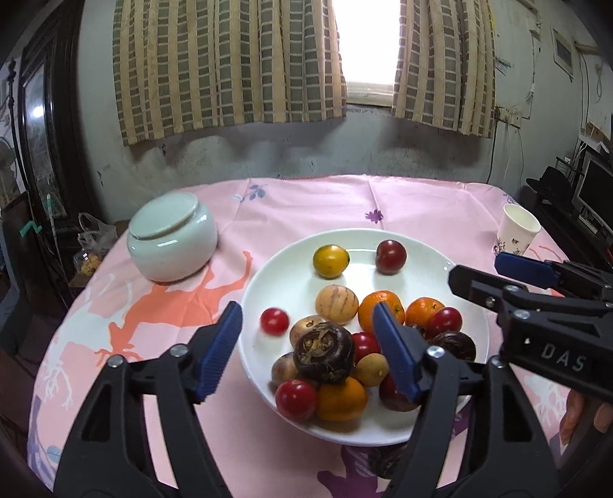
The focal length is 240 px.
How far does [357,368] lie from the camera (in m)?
0.159

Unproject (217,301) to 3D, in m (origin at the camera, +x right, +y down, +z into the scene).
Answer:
(-0.104, 0.068, 0.254)

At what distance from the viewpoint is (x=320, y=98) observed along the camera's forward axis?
25.36 inches

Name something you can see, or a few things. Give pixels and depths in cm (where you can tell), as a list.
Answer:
- dark red plum [391,257]: 25.9 cm
- white plate [383,235]
- small red tomato [274,321]: 20.6 cm
- paper cup [517,230]
- pale green lidded jar [172,238]: 25.2 cm

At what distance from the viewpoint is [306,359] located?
0.148m

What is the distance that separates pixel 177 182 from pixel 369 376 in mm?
1053

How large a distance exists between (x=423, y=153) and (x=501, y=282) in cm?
94.3

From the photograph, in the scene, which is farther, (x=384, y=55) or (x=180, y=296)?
(x=384, y=55)

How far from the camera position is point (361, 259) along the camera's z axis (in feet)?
0.958

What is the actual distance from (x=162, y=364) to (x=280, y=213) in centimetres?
33.5

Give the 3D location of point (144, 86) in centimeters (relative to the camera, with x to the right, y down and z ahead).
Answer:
(-62.1, -59.7, 58.8)

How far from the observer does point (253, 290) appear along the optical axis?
236mm

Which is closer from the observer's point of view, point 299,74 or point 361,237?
point 361,237

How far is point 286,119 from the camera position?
2.088ft

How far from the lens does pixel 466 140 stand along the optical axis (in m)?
0.780

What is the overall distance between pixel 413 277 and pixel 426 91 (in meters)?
0.720

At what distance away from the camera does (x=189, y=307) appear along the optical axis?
0.246 meters

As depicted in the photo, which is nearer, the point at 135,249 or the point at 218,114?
the point at 135,249
